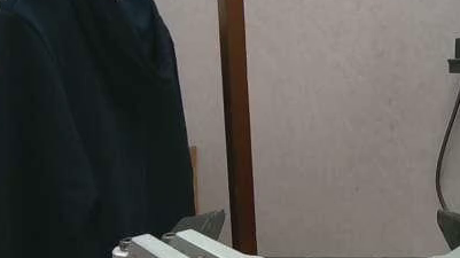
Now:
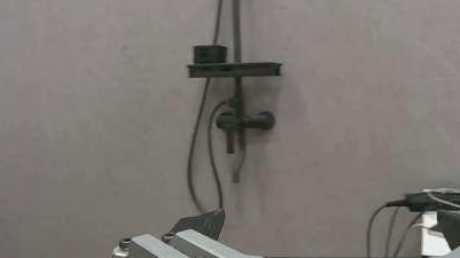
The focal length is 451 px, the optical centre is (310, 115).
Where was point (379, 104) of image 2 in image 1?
out of view
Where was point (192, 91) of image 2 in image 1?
[446, 87]
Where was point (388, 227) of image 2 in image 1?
out of view
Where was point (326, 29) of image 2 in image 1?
out of view
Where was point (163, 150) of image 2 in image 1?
[410, 149]
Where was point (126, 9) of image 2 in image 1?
[377, 3]
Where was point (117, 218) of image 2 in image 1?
[358, 213]
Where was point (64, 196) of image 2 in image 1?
[309, 186]
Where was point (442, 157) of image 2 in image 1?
out of view
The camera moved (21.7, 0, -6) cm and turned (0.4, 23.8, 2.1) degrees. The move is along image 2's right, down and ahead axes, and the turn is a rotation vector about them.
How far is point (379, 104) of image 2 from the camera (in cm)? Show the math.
Same point in image 1: out of view, so can't triangulate
Estimated depth: about 137.3 cm
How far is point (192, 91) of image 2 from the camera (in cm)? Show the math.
Same point in image 1: (446, 87)
Lens distortion: small
With the camera's turn undone = (446, 87) rotated by (-0.4, -23.8, -2.1) degrees = (253, 90)
Parallax in x = 253 - 192 = 61 px
Pixels from centre = 253 - 310 = -57 px
Depth = (focal length * move right - pixels from centre * move ahead) / parallax = (451 * 21.7 - (-57) * (-6)) / 61 = (9786.7 - 342) / 61 = 9444.7 / 61 = 154.8 cm
